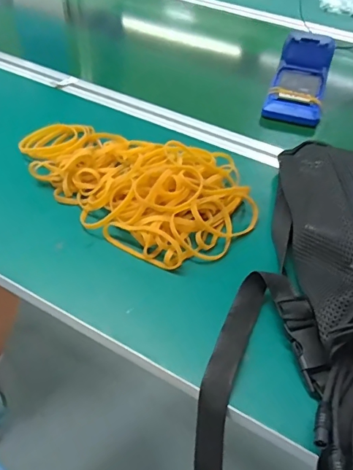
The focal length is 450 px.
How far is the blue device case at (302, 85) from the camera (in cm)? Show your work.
Opposite edges: (308, 33), (289, 123)
Actual size ~ 14.1 cm
Apparent size = sqrt((308 - 289)**2 + (123 - 33)**2) = 92 px
Depth = focal length * actual size / apparent size = 450 * 14.1 / 92 = 69.0 cm
